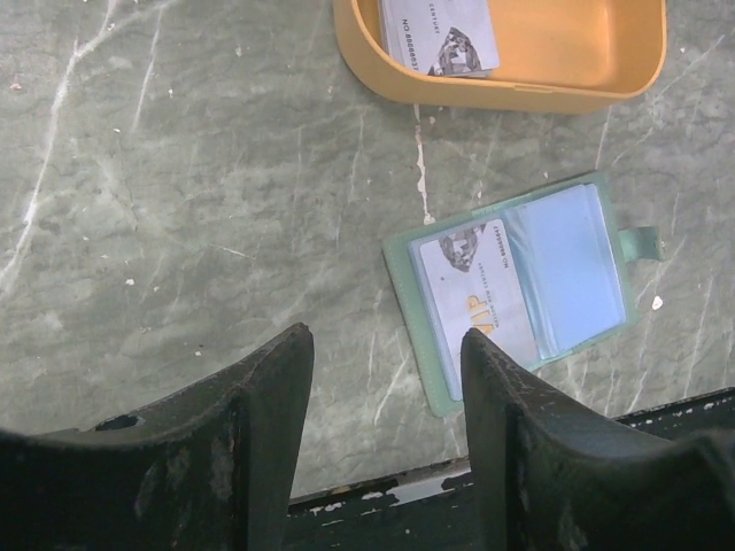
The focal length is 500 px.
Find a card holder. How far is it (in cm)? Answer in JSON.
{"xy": [520, 258], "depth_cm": 29.0}
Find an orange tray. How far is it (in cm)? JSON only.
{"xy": [581, 46], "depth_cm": 31.0}
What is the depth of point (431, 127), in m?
0.278
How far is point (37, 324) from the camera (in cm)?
21.1
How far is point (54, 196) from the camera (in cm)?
21.3
